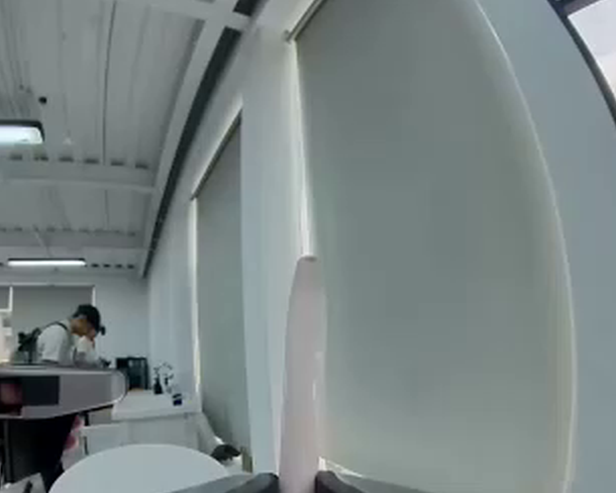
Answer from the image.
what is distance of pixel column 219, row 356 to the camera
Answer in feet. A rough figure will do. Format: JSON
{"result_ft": 7}
